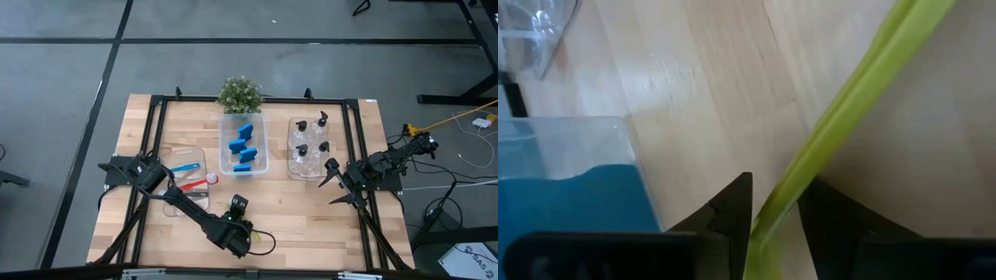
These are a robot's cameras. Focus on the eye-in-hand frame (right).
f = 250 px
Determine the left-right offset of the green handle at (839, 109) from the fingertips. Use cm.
Right by 2.0 cm.
